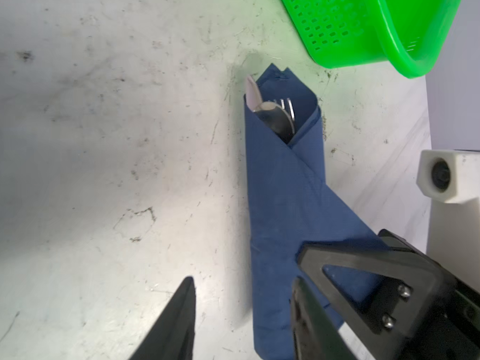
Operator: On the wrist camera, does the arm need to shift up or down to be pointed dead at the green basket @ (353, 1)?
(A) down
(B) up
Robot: B
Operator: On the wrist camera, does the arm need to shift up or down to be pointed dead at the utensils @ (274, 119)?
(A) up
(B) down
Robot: A
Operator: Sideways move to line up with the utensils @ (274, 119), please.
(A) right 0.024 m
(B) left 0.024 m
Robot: A
